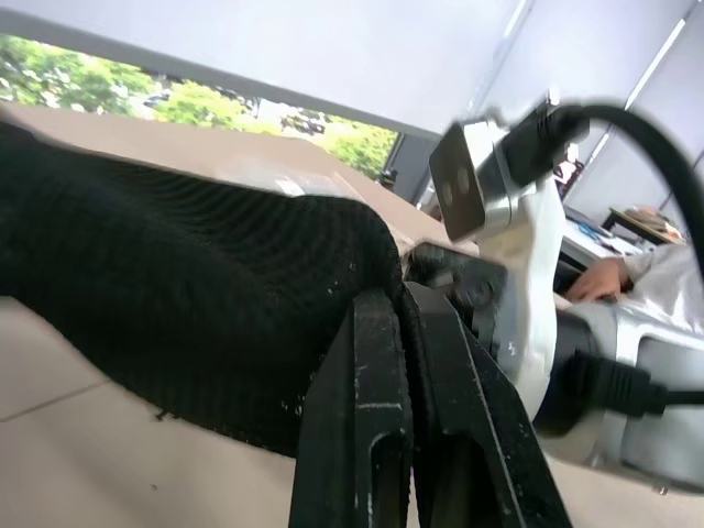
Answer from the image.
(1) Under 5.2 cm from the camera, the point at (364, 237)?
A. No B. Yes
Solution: A.
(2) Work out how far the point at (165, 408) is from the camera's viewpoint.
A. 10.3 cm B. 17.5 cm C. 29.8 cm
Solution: A.
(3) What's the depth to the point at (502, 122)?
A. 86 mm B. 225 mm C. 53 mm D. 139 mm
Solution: D.
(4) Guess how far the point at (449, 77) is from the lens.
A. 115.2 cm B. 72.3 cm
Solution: A.
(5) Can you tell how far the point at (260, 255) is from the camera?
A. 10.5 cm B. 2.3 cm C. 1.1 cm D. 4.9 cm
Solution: A.
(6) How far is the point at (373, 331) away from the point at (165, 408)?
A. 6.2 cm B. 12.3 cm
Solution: A.
